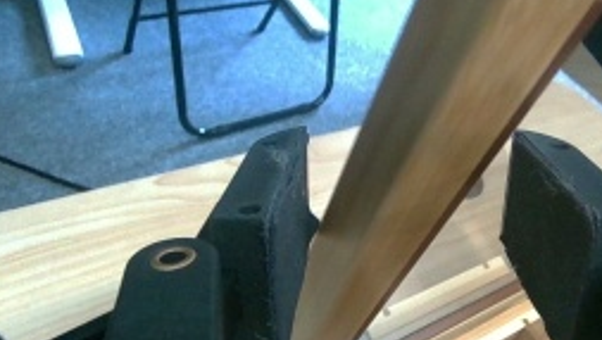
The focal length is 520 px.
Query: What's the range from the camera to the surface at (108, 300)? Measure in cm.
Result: About 32.2 cm
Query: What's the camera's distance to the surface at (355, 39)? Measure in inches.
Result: About 67.3 in
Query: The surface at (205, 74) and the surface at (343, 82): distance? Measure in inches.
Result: About 15.6 in
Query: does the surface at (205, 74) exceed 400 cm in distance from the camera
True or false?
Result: False
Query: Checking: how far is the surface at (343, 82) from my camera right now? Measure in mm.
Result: About 1536 mm
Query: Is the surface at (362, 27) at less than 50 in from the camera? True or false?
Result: False
